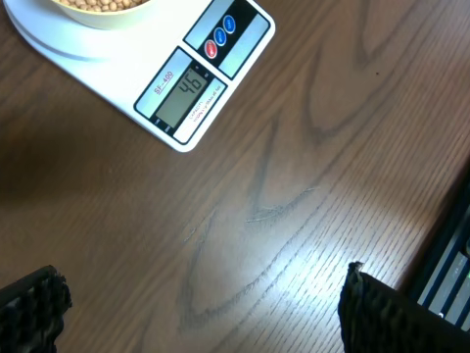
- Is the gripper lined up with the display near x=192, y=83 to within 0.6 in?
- no
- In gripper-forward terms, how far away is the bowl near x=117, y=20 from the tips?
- around 17.7 cm
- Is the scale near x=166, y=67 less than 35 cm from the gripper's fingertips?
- yes
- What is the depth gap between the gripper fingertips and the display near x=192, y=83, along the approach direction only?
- around 21.3 cm
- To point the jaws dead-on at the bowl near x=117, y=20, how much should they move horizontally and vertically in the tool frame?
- 6.3 cm to the left, 7.3 cm up
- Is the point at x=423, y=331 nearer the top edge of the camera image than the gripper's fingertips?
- no
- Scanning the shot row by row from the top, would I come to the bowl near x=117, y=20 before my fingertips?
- yes
